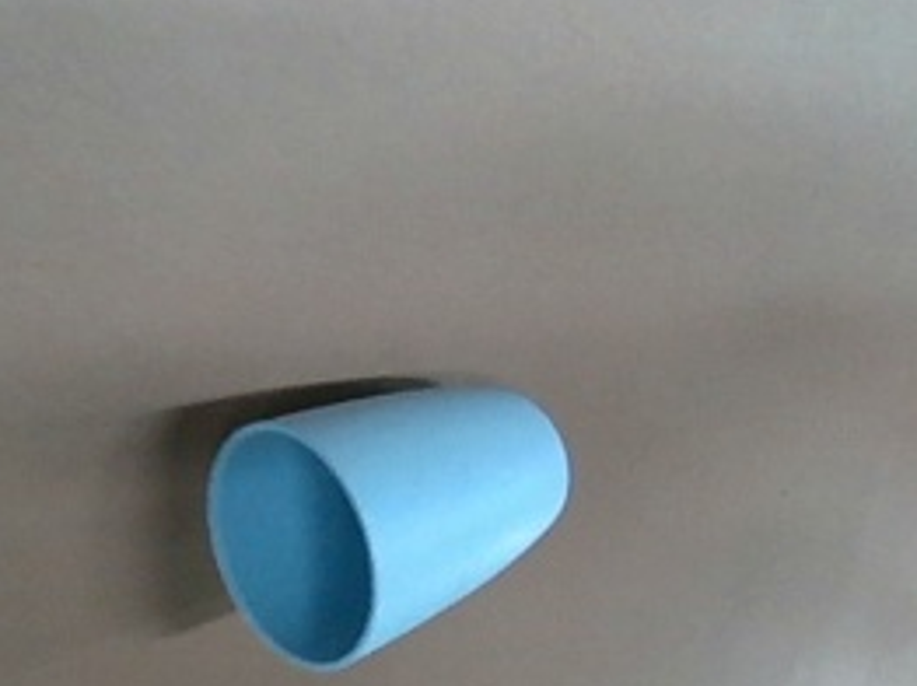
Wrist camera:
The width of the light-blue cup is 0.069 metres.
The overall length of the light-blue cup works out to 0.122 metres.
